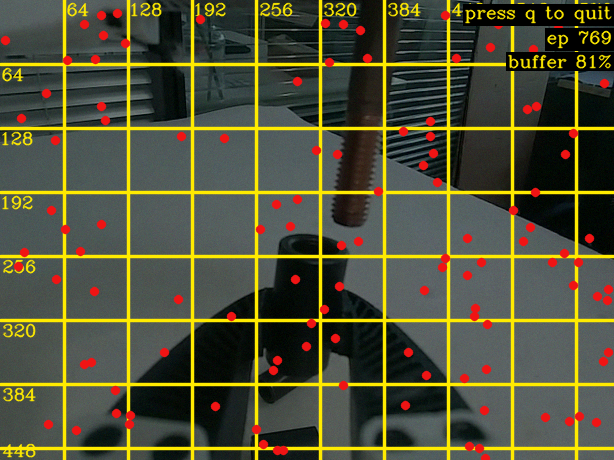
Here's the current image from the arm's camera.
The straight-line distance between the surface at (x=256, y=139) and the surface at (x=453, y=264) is 38.6 centimetres.
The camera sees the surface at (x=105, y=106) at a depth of 77.5 centimetres.
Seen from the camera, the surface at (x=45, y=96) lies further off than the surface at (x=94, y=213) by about 26.3 centimetres.
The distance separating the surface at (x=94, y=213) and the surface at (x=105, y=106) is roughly 41.6 centimetres.
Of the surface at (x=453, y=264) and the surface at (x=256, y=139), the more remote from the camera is the surface at (x=256, y=139).
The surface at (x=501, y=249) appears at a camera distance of 43.0 centimetres.
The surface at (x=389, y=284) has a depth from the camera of 36.7 centimetres.
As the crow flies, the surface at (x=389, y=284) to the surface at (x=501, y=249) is 13.9 centimetres.
